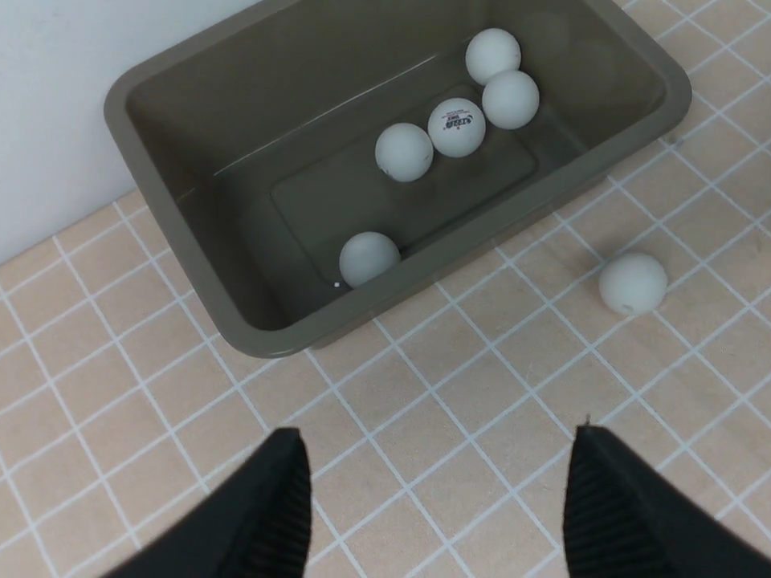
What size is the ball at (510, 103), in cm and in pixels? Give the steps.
Physical span ≈ 3.9 cm
Edge pixels: (510, 71), (510, 129)
Apparent span = 129 − 71 = 58 px
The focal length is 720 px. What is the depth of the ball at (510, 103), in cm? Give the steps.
Depth = focal length × physical span ÷ apparent span = 720 × 3.9 ÷ 58 = 48.4 cm
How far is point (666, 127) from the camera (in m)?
0.412
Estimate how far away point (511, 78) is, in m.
0.498
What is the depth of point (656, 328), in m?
0.456
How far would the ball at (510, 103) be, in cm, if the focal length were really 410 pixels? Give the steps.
Depth = focal length × physical span ÷ apparent span = 410 × 3.9 ÷ 58 = 27.6 cm
